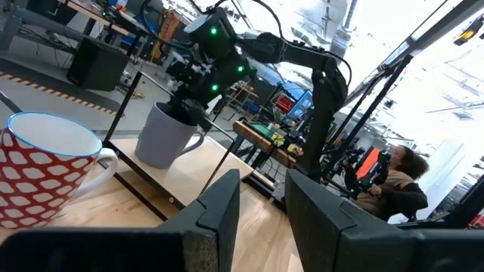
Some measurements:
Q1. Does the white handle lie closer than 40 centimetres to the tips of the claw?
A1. yes

